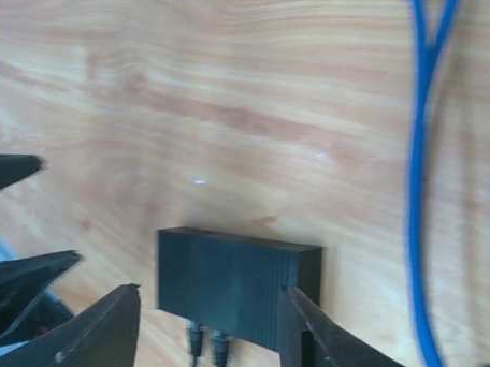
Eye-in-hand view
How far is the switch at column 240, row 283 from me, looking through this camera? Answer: Looks like 30.3 cm.
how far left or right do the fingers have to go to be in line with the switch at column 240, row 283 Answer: It comes to 1.8 cm to the right.
